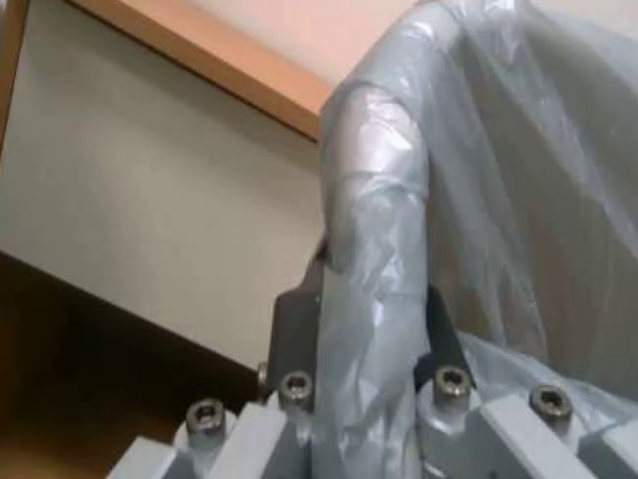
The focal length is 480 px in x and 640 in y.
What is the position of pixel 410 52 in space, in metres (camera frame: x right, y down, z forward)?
(0.030, -0.045, 0.154)

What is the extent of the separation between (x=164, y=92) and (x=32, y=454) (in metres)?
0.338

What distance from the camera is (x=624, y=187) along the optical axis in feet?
0.626

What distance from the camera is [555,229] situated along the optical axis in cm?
19.9

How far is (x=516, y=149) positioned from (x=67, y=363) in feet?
1.896

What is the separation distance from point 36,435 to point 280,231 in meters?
0.338

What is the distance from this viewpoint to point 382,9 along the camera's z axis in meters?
0.641

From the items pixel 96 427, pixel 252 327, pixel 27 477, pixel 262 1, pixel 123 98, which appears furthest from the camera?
pixel 262 1

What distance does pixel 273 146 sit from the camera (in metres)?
0.355

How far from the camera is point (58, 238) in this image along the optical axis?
355mm

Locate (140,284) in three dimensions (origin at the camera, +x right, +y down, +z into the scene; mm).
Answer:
(-141, 27, 372)

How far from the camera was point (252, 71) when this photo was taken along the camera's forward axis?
350mm

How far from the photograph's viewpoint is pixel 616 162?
0.189m

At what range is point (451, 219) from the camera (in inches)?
7.20

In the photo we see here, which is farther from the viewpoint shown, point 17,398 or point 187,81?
point 17,398

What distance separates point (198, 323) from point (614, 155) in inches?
11.89

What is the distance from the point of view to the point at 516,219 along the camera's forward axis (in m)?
0.197

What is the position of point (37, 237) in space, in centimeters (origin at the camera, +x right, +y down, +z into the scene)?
(-21.2, -0.1, 35.3)

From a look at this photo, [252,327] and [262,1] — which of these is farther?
[262,1]

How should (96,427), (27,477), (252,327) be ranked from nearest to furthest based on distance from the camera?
(252,327) → (27,477) → (96,427)

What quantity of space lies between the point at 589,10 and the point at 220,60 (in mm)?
575

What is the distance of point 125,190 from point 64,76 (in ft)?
0.233

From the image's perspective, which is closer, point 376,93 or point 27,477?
point 376,93
